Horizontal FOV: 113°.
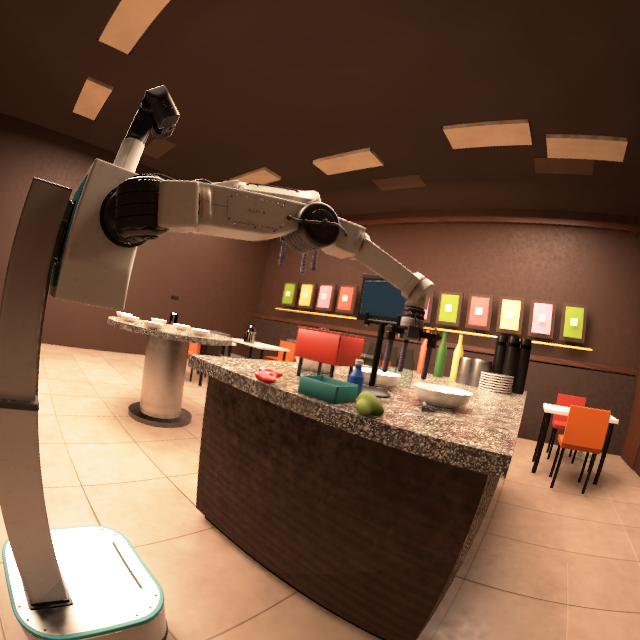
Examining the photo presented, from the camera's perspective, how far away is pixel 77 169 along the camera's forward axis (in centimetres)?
448.3

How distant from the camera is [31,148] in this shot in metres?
3.622

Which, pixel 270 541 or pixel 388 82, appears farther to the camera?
pixel 388 82

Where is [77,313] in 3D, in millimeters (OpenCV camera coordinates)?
(-4637, -124, 4972)

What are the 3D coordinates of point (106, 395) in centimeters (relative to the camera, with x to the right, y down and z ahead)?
(-241.8, 85.5, 304.0)

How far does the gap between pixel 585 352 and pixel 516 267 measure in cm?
188.4

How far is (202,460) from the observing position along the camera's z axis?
4.878 feet

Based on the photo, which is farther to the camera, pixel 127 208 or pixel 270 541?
pixel 270 541

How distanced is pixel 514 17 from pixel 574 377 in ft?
15.750

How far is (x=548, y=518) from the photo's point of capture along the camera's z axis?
1721 mm

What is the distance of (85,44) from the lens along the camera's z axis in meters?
2.078

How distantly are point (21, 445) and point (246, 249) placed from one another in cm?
804.6

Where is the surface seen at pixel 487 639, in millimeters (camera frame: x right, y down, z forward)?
(681, 1299, 716)

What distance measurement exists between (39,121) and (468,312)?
28.053ft

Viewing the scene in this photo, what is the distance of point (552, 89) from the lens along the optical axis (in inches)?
82.16

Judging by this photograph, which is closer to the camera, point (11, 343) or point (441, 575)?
point (11, 343)

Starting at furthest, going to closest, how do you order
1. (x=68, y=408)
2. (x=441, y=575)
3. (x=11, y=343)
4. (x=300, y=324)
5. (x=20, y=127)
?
(x=300, y=324), (x=20, y=127), (x=68, y=408), (x=441, y=575), (x=11, y=343)

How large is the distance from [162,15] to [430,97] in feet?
9.999

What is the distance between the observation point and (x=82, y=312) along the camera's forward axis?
5053mm

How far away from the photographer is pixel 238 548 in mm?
1289

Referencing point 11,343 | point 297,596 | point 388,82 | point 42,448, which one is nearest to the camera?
point 11,343

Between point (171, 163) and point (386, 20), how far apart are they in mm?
5065

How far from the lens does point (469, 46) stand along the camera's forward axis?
2.003 meters
